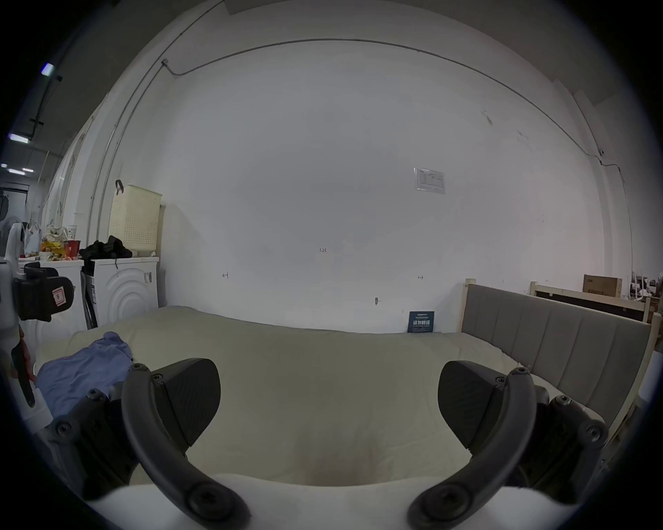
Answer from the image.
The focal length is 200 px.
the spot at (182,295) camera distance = 120 centimeters
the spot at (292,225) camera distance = 115 centimeters
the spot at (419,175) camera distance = 111 centimeters
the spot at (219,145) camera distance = 116 centimeters
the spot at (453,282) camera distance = 112 centimeters
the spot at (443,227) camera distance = 111 centimeters
